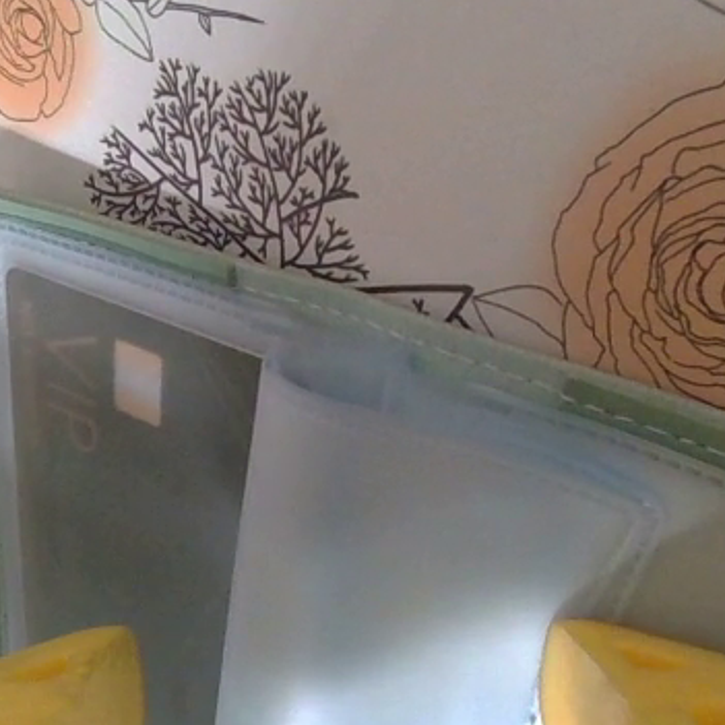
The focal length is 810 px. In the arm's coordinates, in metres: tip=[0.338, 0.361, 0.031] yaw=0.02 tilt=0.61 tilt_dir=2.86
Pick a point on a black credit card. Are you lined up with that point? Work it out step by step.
Black credit card: pixel (135, 410)
Spot straight below the gripper: (372, 634)
Offset right in the picture ~ -0.039 m
Offset up in the picture ~ 0.023 m
Picture right, in the arm's axes = (cos(yaw), sin(yaw)) = (cos(0.02), sin(0.02)) = (1.000, 0.020)
Picture up, in the arm's axes = (-sin(yaw), cos(yaw)) = (-0.020, 1.000)
Move = offset right * picture right + offset up * picture up = -0.039 * (1.000, 0.020) + 0.023 * (-0.020, 1.000) = (-0.039, 0.022) m
Goal = tip + move = (0.338, 0.361) + (-0.039, 0.022) = (0.299, 0.383) m
Distance to move = sqrt((-0.039)**2 + 0.022**2) = 0.045 m
Lined up (within 0.02 m)? 0.045 >= 0.02, so no
